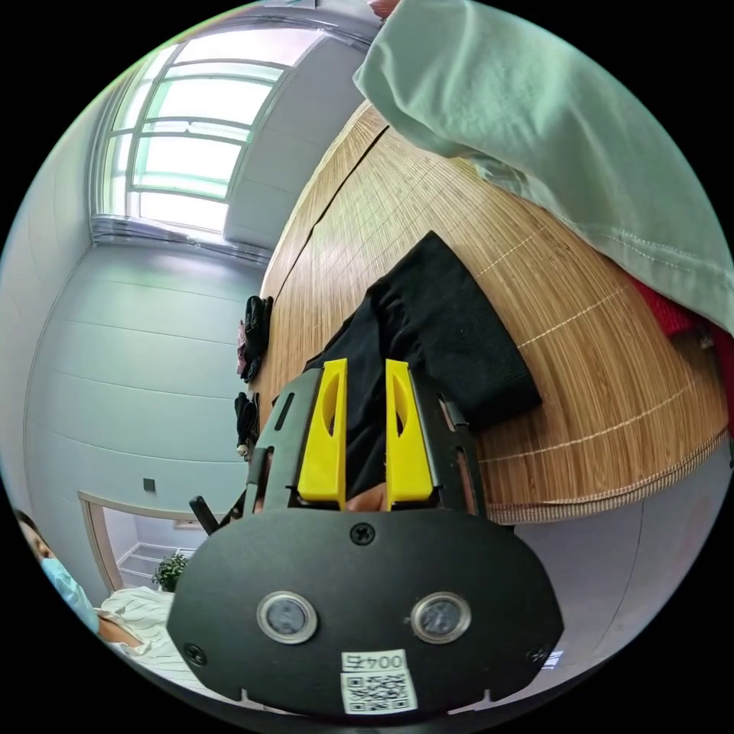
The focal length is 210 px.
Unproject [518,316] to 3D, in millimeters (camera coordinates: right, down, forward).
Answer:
(122, -46, 144)

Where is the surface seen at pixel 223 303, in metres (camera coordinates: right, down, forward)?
(-1.783, -0.856, 2.212)

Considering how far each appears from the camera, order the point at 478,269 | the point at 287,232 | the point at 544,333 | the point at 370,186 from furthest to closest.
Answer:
the point at 287,232 → the point at 370,186 → the point at 478,269 → the point at 544,333

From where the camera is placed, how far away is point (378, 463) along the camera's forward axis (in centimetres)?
22.5

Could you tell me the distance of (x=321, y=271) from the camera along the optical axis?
1.801 ft

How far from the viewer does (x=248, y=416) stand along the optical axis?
41.71 inches

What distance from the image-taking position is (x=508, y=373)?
12.3cm

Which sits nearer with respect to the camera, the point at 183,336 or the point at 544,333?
the point at 544,333

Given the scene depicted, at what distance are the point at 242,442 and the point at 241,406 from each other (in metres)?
0.203

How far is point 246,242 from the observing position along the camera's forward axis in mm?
2237

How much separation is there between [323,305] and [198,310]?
2486 millimetres

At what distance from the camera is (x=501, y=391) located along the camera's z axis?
12.5cm

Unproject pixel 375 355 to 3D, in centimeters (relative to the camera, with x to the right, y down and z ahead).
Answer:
(1.0, -2.1, 25.4)

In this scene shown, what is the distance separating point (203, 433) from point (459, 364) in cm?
234.0

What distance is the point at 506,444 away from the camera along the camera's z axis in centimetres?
14.0

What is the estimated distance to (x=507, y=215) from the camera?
148mm

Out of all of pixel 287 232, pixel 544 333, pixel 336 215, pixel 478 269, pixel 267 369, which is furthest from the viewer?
pixel 287 232

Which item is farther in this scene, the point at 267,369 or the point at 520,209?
the point at 267,369

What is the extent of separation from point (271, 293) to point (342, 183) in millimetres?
903

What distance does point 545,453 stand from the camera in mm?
113

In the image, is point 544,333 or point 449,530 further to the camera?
point 544,333

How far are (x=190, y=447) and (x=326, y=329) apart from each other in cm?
211.3

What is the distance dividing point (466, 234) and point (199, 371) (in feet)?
8.200
